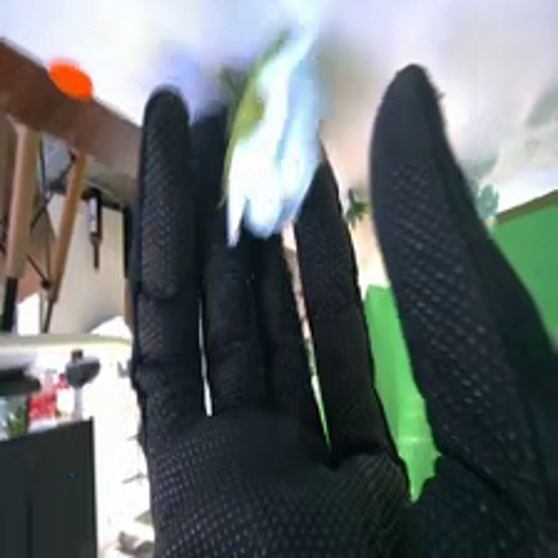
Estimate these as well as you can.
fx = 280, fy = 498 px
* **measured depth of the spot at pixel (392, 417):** 117.3 cm.
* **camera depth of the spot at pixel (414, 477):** 111.2 cm.
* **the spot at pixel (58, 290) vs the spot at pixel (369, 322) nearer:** The spot at pixel (58, 290).
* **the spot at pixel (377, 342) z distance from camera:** 122.8 cm.
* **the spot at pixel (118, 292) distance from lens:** 197.9 cm.
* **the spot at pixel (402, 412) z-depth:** 115.4 cm.
